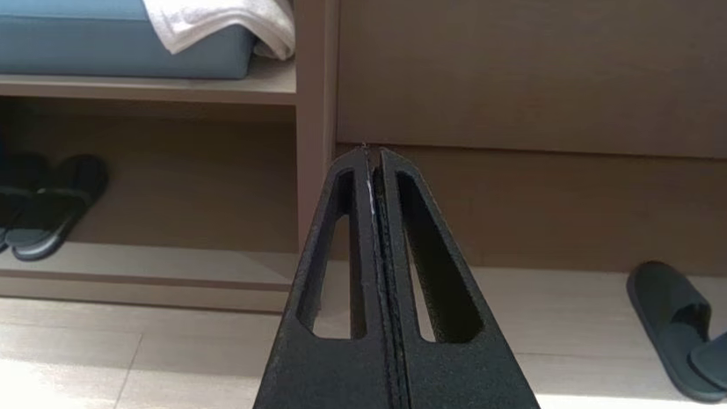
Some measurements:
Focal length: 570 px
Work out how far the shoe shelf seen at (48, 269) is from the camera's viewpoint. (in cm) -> 95.8 centimeters.
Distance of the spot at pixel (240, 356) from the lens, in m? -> 0.939 meters.
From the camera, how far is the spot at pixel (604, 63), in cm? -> 128.1 centimeters.
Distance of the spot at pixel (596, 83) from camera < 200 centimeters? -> Yes.
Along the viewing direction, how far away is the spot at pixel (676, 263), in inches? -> 45.3 inches.
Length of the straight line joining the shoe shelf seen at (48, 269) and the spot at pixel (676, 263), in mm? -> 1168 millimeters.
